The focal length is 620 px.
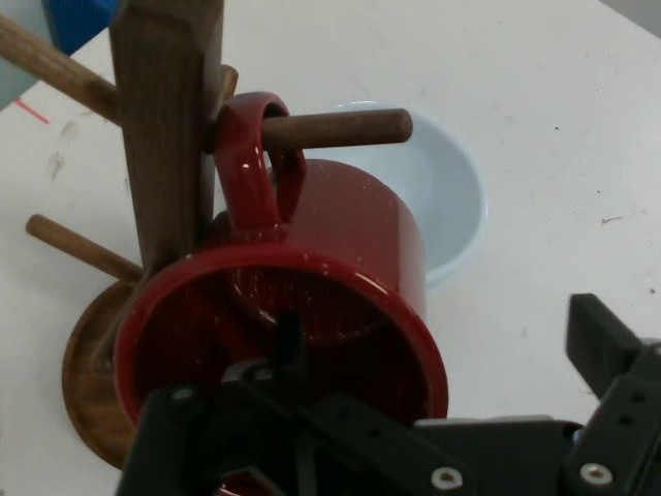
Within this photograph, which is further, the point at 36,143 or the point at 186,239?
the point at 36,143

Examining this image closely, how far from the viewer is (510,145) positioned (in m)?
0.628

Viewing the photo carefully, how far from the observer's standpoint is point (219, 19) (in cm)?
16.5

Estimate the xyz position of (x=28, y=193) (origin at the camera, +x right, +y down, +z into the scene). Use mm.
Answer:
(-233, -41, 486)

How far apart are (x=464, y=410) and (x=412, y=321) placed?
329 millimetres

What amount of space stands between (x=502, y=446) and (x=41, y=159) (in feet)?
1.587

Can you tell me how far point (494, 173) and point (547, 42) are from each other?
0.217 metres

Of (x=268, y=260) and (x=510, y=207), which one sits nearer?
(x=268, y=260)

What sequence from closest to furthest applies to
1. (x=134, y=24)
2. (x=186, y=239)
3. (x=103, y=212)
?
(x=134, y=24)
(x=186, y=239)
(x=103, y=212)

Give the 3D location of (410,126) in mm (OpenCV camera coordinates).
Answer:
(23, -35, 179)

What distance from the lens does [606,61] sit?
0.728 m

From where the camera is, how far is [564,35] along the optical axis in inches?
28.84

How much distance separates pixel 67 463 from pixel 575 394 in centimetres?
38.0

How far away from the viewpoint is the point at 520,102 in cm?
66.0

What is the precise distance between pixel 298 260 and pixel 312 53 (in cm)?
50.0

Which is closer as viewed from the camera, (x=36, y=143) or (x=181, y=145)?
(x=181, y=145)

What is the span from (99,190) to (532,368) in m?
0.376

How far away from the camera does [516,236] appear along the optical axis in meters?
0.574

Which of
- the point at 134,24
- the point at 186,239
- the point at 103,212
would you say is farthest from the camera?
the point at 103,212

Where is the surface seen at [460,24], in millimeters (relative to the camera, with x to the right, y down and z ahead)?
(143, -248, 699)

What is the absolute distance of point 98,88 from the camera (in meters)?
0.180

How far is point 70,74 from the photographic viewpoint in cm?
17.8

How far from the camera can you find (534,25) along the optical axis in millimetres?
729
